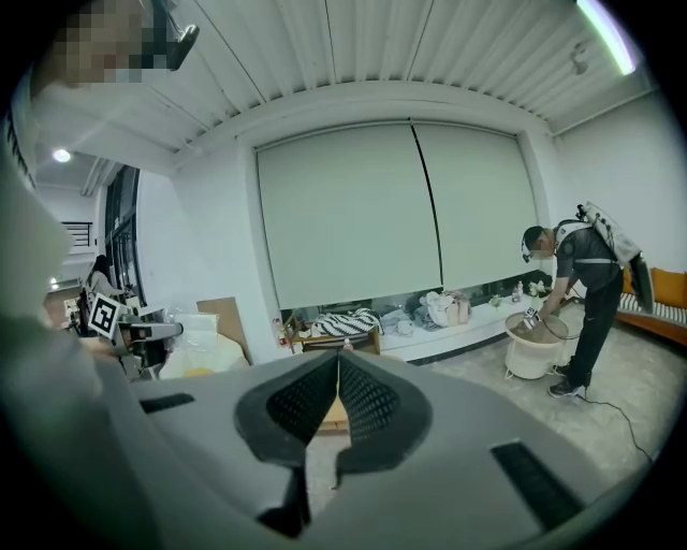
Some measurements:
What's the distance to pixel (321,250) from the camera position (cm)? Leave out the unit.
158
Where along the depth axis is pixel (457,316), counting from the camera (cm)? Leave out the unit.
137
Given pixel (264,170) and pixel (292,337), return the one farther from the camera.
pixel (264,170)
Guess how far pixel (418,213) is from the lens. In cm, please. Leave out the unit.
147
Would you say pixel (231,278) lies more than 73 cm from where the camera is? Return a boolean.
true
